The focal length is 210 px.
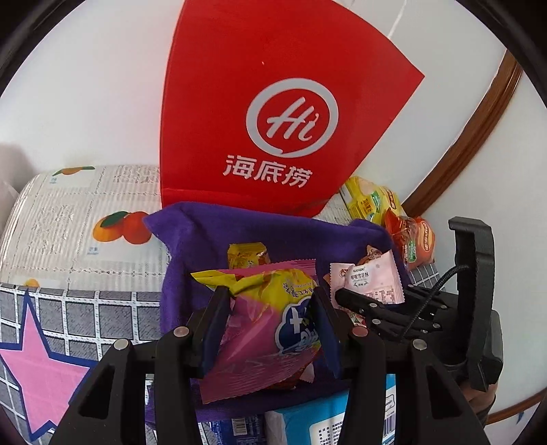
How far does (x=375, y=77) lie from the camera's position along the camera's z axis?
12.8 cm

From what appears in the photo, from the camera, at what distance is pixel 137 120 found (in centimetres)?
21.5

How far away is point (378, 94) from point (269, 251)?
0.21 meters

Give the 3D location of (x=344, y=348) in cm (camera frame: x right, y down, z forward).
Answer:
(2.8, 4.1, 6.6)

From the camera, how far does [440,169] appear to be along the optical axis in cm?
45.9

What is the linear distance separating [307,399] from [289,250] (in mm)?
181

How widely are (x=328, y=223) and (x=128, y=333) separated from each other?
0.28 meters

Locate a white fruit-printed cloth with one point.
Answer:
(85, 218)

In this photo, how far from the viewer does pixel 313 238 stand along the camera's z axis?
0.931ft

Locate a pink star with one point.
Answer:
(41, 363)

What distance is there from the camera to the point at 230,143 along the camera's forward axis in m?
0.17

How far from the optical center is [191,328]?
7.6 centimetres

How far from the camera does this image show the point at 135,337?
15.2cm

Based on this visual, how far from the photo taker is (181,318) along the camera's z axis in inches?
6.18

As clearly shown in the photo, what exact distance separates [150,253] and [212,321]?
0.17 m

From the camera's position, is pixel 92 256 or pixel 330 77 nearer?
pixel 330 77

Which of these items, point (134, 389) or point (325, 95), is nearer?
point (134, 389)

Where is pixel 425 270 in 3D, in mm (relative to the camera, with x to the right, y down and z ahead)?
(368, 76, 393)

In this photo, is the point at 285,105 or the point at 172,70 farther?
the point at 285,105
